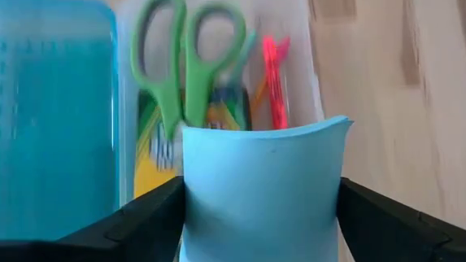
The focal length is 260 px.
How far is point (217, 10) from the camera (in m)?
0.178
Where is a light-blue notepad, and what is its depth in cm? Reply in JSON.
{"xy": [259, 208], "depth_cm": 8.1}
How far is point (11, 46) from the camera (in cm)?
20.5
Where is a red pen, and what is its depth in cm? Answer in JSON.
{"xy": [274, 73], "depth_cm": 19.6}
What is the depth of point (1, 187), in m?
0.193
